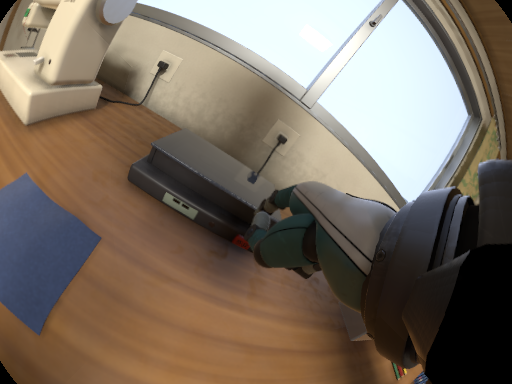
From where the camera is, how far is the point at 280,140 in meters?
0.498

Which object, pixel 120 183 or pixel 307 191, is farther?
pixel 120 183

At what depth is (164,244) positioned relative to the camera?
0.614 ft

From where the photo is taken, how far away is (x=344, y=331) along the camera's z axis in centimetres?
23.0

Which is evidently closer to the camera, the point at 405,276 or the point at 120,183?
the point at 405,276

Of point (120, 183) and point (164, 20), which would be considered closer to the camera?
point (120, 183)

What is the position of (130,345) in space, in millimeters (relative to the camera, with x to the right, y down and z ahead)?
(-96, 118, 83)

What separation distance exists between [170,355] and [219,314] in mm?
71

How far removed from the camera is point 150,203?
0.219 meters

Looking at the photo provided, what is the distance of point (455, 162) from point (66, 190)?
1369mm

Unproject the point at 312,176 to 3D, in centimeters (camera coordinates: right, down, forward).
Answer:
(18.4, -5.1, 58.2)

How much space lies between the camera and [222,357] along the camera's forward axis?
0.119 metres

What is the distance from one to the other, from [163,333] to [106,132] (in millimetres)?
338

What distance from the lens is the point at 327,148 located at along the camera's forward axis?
1.770ft

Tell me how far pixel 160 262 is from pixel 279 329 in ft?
0.525

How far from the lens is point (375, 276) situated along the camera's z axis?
0.042 metres

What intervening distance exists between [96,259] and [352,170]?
2.207 feet

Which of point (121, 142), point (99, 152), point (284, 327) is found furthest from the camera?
point (121, 142)

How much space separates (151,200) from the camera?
0.224m

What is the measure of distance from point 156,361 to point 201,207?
0.619 feet

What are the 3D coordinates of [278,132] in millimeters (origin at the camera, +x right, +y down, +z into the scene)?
(65, -173, 517)

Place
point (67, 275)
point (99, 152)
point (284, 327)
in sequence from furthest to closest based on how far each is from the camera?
1. point (99, 152)
2. point (284, 327)
3. point (67, 275)

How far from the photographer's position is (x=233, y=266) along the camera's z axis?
229mm
